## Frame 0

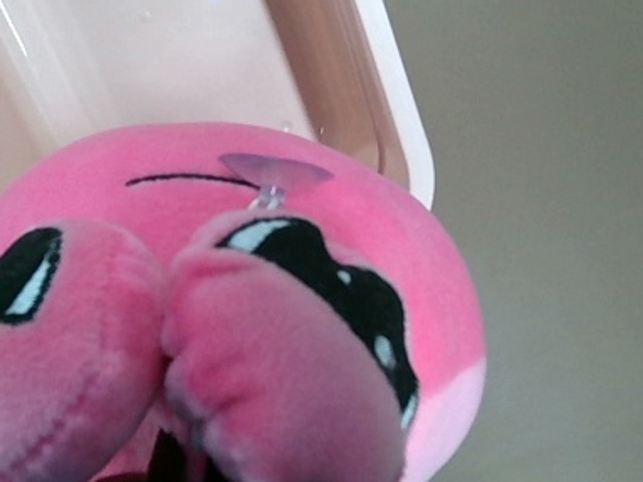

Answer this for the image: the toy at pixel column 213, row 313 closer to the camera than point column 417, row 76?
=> yes
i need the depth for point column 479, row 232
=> 49.1 centimeters
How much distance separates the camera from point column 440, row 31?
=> 43.2 centimeters
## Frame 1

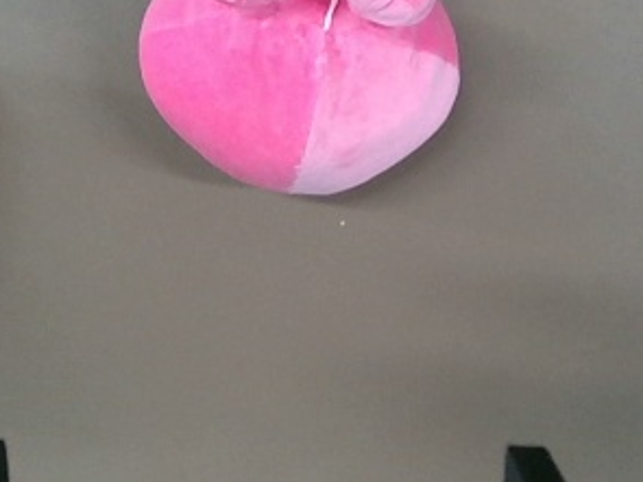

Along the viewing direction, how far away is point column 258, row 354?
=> 61.0 centimeters
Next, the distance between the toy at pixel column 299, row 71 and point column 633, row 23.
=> 26.2 centimeters
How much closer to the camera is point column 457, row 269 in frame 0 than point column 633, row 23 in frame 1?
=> 35.3 centimeters
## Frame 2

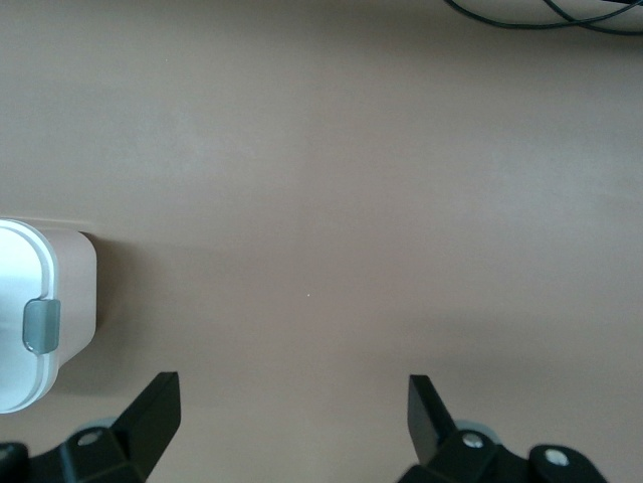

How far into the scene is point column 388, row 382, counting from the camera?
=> 62.5 centimeters
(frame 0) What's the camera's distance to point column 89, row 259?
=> 11.5 centimeters
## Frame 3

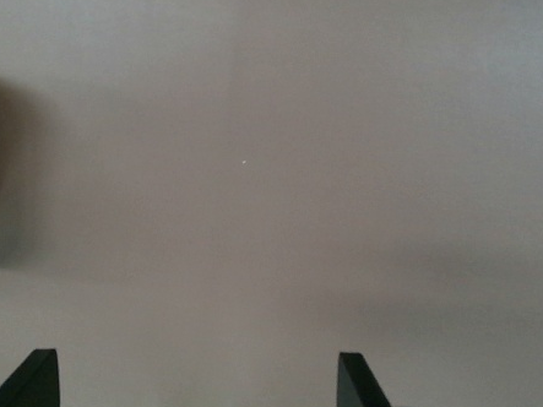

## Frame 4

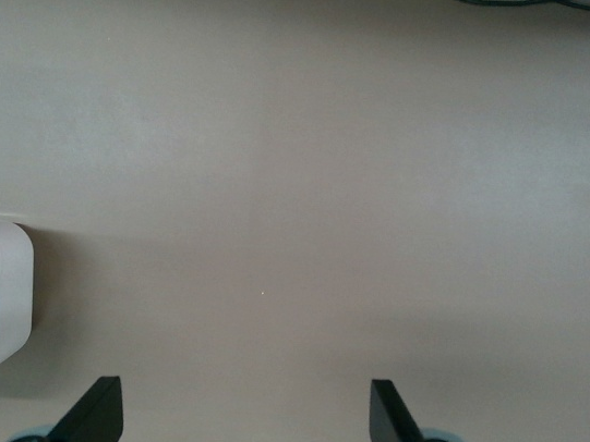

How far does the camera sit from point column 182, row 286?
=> 60.5 centimeters
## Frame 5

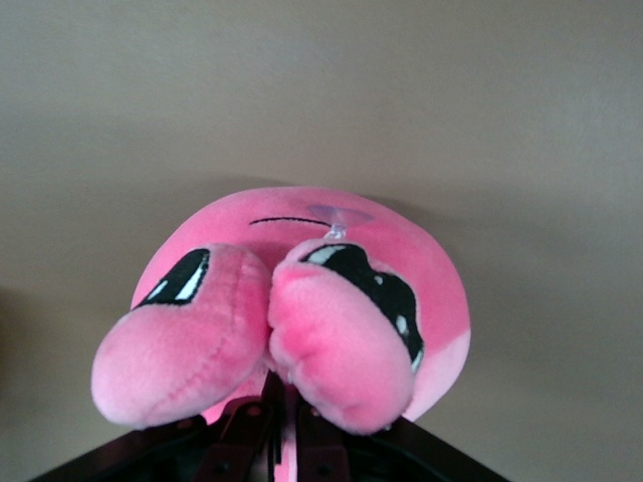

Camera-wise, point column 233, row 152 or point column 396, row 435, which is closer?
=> point column 396, row 435
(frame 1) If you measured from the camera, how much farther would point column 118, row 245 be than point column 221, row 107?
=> 13.2 centimeters
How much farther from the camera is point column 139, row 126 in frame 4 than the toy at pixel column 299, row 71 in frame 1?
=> 16.5 centimeters
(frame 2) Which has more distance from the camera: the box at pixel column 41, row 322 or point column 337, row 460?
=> point column 337, row 460
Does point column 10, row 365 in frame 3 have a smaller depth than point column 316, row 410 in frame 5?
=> no
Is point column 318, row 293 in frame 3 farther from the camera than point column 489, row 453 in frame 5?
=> yes
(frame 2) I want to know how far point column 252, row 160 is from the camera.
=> 59.9 centimeters
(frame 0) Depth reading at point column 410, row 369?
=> 12.5 centimeters
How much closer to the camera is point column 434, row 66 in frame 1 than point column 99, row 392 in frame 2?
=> 15.5 centimeters
